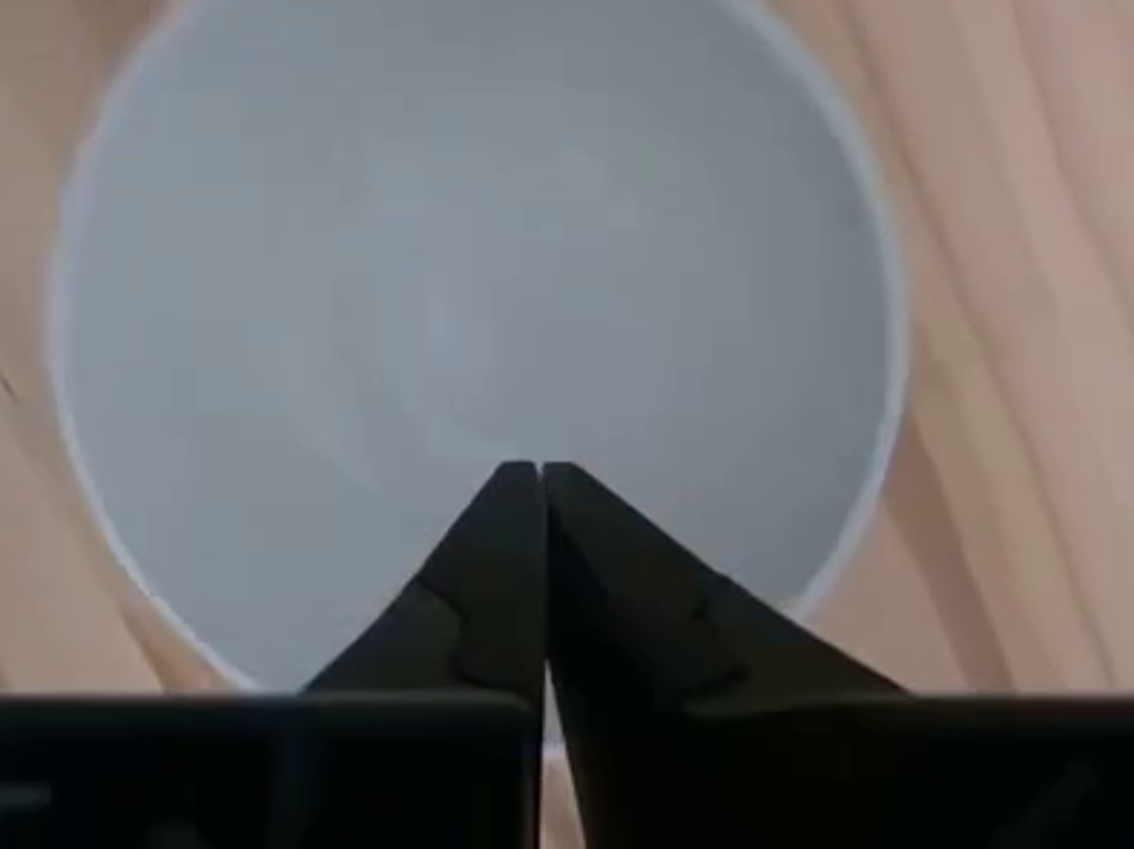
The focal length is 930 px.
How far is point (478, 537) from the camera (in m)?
0.08
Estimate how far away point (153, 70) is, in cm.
16.2
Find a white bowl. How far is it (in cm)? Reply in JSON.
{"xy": [475, 213], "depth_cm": 23.3}
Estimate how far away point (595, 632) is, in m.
0.08
